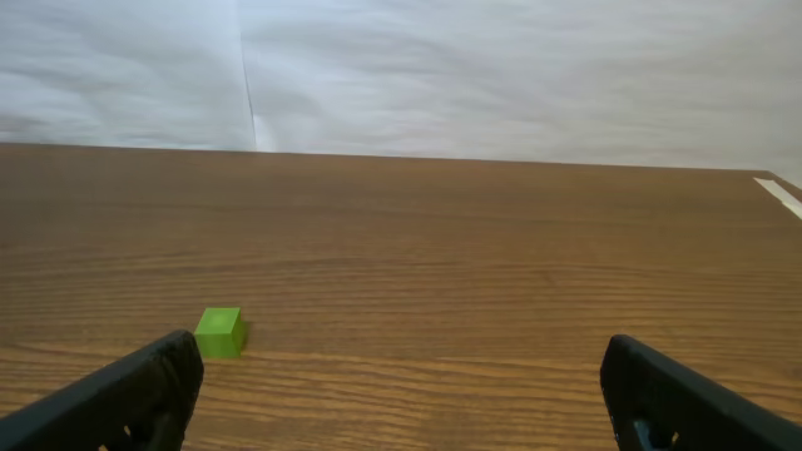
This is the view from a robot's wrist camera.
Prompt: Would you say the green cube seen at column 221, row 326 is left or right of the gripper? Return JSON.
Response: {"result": "left"}

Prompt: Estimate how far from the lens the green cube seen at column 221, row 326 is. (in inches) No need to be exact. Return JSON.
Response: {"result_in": 12}

